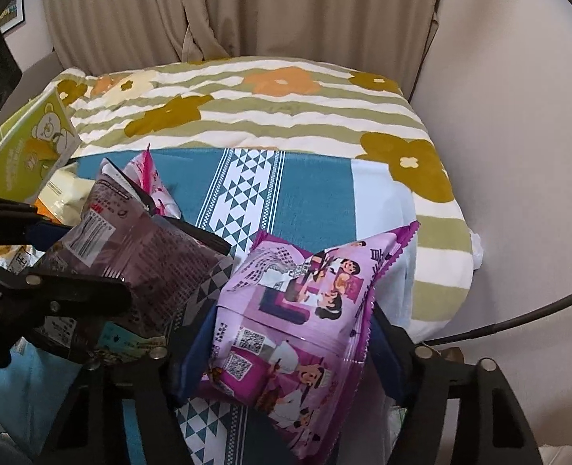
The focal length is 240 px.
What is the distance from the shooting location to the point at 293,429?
7.5cm

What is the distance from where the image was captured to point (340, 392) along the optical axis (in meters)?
0.08

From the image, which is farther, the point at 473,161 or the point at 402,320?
the point at 473,161

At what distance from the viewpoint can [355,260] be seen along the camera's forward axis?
10.6 cm

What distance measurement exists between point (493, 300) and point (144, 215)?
71.5 cm

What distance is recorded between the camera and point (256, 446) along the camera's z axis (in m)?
0.11

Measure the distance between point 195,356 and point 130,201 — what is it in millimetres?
83

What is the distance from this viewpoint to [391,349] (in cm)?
7.5

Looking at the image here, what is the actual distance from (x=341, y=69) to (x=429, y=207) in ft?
2.59

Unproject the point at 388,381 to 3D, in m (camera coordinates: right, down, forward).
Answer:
(0.037, 0.054, 0.070)

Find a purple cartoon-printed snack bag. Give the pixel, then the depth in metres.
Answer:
(300, 312), 0.094 metres

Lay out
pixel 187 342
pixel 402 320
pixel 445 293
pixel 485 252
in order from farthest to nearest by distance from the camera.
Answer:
pixel 485 252 → pixel 445 293 → pixel 402 320 → pixel 187 342

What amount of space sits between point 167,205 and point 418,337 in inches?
18.66

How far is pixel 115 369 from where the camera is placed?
0.198 ft

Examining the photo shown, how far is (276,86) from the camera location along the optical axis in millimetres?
734

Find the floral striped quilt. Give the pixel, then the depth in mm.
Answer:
[272, 102], 678 mm

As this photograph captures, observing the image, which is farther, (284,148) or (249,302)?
(284,148)

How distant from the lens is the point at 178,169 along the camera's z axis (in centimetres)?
24.6

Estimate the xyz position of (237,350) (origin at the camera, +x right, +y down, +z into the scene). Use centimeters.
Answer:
(-2.0, 4.9, 9.1)
